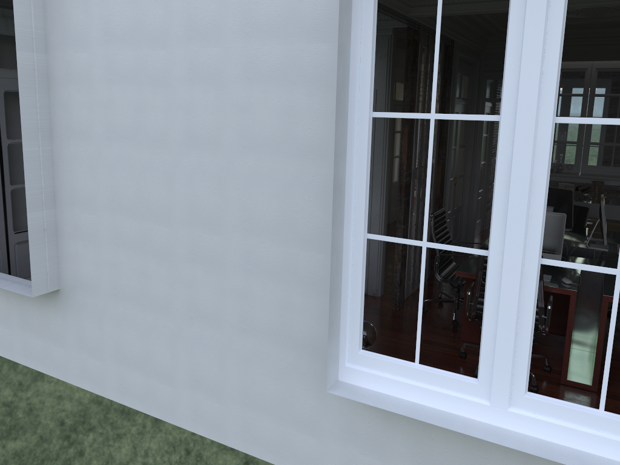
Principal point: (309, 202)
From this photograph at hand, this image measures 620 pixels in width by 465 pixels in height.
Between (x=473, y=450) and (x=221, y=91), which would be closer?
(x=473, y=450)

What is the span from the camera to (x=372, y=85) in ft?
7.64

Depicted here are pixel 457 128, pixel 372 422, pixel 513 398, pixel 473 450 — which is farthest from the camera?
pixel 457 128

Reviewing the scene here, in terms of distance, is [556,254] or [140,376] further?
[556,254]

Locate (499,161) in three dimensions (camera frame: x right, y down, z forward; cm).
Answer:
(74, -16, 210)

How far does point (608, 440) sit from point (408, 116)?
4.84 ft

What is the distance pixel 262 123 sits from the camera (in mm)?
2753

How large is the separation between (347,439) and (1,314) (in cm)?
295

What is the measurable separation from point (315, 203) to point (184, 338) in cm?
126

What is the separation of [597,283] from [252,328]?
9.78 ft

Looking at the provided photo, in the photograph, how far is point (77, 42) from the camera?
131 inches

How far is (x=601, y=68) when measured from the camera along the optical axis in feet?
23.0

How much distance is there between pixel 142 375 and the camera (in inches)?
136

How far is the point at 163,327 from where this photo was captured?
331 centimetres

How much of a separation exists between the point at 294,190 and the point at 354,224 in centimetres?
42

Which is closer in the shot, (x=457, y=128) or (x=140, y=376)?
(x=140, y=376)

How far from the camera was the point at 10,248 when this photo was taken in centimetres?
511

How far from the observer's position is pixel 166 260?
3.22 metres

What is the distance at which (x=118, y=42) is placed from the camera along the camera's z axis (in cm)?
316

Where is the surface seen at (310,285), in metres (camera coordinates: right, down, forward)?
(0.00, 0.42, 2.75)

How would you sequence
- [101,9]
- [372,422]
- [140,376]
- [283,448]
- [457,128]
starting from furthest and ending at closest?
1. [457,128]
2. [140,376]
3. [101,9]
4. [283,448]
5. [372,422]

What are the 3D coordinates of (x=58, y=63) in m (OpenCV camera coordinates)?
(-1.61, -0.89, 3.44)

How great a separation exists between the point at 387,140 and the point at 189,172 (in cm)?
290
